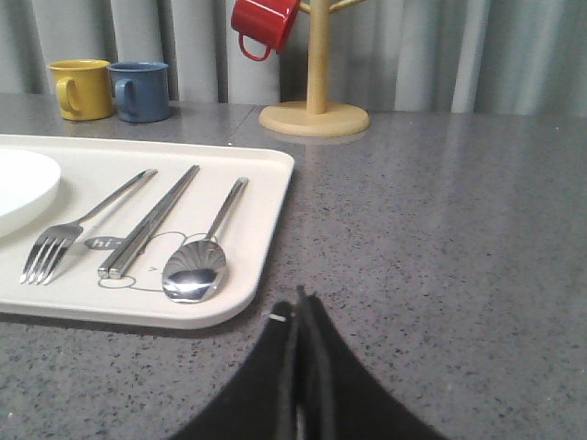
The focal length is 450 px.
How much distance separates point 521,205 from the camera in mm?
387

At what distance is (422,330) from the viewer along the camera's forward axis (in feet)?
0.795

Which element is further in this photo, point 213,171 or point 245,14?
point 245,14

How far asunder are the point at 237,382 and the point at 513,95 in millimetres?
708

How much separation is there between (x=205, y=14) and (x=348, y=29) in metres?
0.209

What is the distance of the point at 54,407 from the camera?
19.5cm

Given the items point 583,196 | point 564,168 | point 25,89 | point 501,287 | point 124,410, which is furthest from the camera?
point 25,89

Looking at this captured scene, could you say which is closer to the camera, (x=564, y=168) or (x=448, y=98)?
(x=564, y=168)

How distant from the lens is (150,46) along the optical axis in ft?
2.220

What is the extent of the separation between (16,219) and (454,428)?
295 mm

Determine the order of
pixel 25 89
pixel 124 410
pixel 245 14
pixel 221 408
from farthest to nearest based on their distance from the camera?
pixel 25 89 → pixel 245 14 → pixel 124 410 → pixel 221 408

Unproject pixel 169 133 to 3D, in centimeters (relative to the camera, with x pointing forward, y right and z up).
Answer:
(55.2, -15.1, 10.6)

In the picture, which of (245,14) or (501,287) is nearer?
(501,287)

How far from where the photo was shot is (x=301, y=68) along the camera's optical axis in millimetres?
687

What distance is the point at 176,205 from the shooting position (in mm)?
370

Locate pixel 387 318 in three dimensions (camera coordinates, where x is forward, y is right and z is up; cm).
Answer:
(25.0, 5.1, -5.4)

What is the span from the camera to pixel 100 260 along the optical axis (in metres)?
0.296

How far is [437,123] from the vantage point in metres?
0.619

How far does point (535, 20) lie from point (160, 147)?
526mm

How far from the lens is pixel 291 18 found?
0.555 metres

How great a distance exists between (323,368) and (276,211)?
26.0 centimetres

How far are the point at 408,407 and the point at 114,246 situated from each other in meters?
0.215

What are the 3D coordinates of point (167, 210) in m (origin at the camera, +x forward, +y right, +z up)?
(0.356, -0.099, 0.007)
